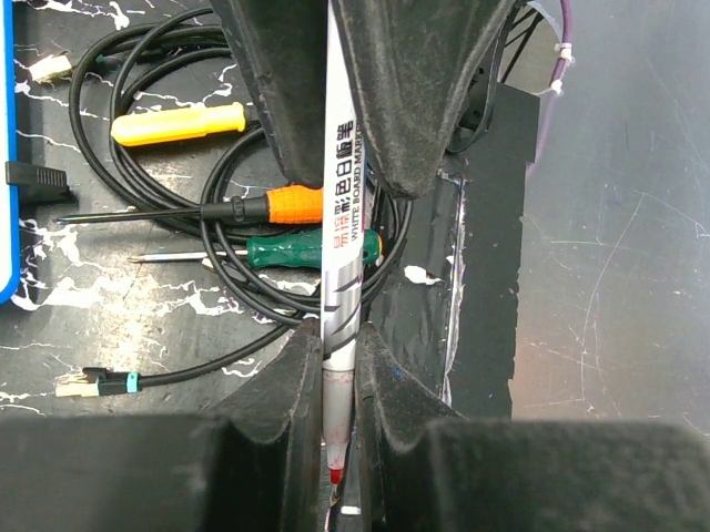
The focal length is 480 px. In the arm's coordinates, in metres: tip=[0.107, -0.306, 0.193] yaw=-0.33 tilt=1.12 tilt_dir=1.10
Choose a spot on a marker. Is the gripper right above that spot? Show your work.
Marker: at (340, 277)
Spot straight below the gripper: (268, 354)
Gap right in the picture ≈ -0.009 m, ignoring height (the point only appears right of the landing spot because of the viewpoint)
Gap up in the picture ≈ 0.008 m
Picture right, in the arm's axes = (cos(yaw), sin(yaw)) = (cos(-0.33), sin(-0.33)) = (0.946, -0.324)
Picture up, in the arm's axes = (-sin(yaw), cos(yaw)) = (0.324, 0.946)
Move = gap right × picture right + gap up × picture up = -0.009 × (0.946, -0.324) + 0.008 × (0.324, 0.946) = (-0.006, 0.010) m
New position = tip + move = (0.107, -0.306) + (-0.006, 0.010) = (0.101, -0.296) m
Distance to move = √((-0.006)² + 0.010²) = 0.012 m
Lined up (within 0.02 m)? 0.012 < 0.02, so yes
